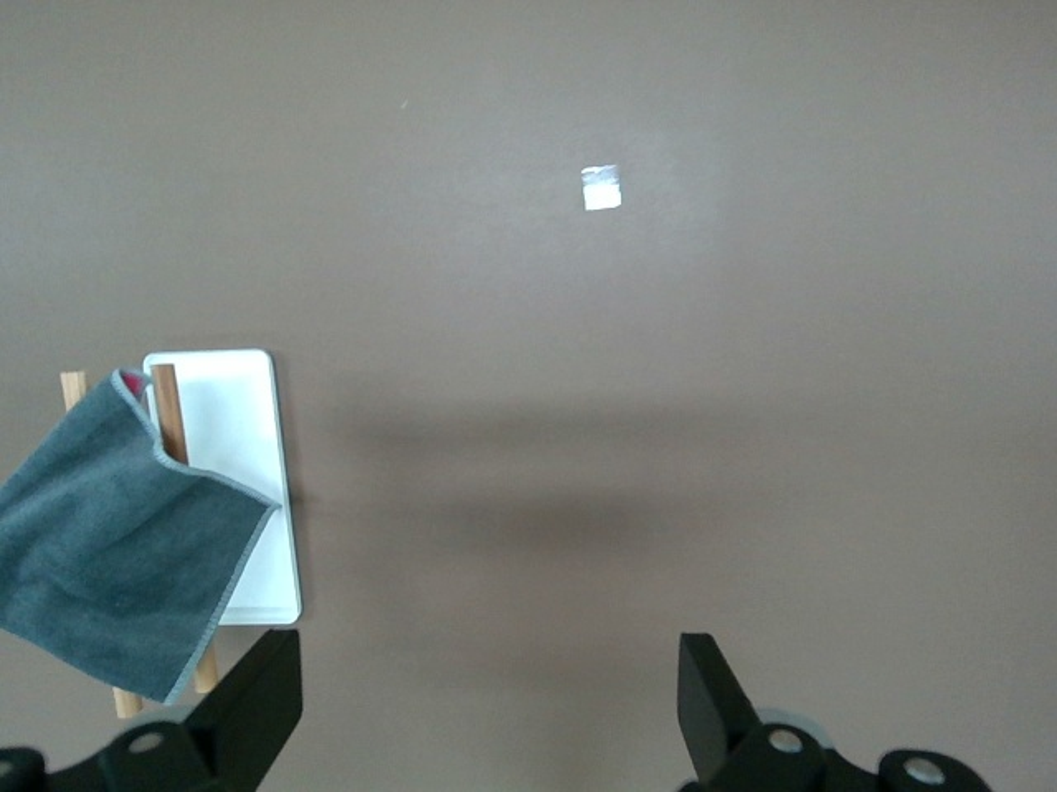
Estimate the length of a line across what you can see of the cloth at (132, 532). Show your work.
Physical span ≈ 15.5 cm
Edge pixels: (17, 471), (234, 587)
Apparent span = sqrt((234 - 17)^2 + (587 - 471)^2) = 246 px
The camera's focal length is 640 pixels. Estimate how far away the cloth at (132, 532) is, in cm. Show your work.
Depth = focal length * physical span / apparent span = 640 * 15.5 / 246 = 40.3 cm
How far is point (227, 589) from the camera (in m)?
0.464
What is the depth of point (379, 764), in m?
0.593
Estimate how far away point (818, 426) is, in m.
0.518
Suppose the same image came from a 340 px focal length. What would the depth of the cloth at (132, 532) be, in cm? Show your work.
Depth = focal length * physical span / apparent span = 340 * 15.5 / 246 = 21.4 cm
